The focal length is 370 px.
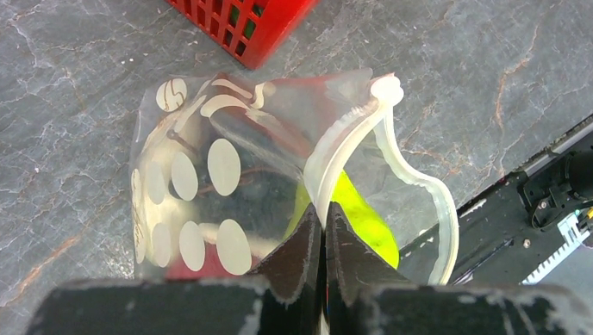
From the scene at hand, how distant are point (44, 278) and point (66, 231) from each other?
3.9 cm

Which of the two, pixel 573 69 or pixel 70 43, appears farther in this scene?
pixel 573 69

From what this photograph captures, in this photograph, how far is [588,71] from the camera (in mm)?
521

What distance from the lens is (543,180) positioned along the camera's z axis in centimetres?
45.7

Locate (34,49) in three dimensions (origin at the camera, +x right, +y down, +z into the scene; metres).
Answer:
(-0.222, -0.101, 0.335)

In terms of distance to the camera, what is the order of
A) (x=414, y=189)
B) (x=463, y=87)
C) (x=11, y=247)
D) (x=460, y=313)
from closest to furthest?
1. (x=460, y=313)
2. (x=11, y=247)
3. (x=414, y=189)
4. (x=463, y=87)

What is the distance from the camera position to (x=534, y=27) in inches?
19.76

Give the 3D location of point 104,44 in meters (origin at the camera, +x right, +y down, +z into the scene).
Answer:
(-0.172, -0.111, 0.350)

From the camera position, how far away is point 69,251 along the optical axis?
322mm

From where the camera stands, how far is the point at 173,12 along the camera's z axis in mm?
369

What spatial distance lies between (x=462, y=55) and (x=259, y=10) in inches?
12.21

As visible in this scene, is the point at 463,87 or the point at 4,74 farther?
the point at 463,87

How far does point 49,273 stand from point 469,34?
0.519 meters

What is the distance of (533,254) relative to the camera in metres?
0.443

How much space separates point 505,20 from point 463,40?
0.284 ft

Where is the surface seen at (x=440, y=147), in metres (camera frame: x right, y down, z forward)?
(0.173, -0.024, 0.432)

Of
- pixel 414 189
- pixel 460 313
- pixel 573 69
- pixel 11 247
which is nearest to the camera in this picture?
pixel 460 313

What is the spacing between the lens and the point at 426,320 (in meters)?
0.031

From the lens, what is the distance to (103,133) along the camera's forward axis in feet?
1.117

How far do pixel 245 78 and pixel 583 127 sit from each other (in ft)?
1.587

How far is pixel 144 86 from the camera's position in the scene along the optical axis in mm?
354

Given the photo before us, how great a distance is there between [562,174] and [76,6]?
582 millimetres
